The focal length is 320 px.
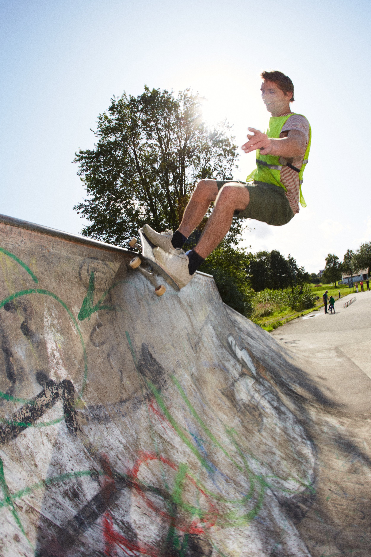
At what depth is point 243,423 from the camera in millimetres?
2264

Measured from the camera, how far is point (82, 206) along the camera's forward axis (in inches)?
766

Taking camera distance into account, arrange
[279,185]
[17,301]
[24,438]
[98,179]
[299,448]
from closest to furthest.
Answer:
[24,438]
[17,301]
[299,448]
[279,185]
[98,179]

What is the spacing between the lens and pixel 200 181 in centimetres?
293

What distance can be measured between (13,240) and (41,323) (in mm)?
429

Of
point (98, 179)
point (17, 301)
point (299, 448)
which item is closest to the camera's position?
point (17, 301)

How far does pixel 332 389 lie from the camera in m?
3.81

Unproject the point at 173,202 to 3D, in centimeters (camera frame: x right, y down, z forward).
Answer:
(-74, -472, 1966)

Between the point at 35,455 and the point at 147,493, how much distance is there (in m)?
0.53

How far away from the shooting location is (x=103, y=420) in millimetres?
1512

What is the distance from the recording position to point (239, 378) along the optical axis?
2814mm

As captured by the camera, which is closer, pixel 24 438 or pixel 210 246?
pixel 24 438

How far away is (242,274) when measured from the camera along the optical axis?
58.4ft

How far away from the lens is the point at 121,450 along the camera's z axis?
4.84 ft

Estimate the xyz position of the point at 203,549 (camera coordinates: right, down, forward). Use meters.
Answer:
(0.07, 1.10, 1.29)

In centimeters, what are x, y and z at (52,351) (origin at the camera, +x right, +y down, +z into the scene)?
(-62, 34, 148)

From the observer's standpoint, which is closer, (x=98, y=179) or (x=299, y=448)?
(x=299, y=448)

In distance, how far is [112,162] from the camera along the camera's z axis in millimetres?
18828

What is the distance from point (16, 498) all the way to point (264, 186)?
2.54 m

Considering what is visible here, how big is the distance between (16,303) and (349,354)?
563 cm

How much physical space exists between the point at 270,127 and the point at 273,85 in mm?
356

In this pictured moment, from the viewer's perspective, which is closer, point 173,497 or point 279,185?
point 173,497

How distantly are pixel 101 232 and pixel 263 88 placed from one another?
17096 mm
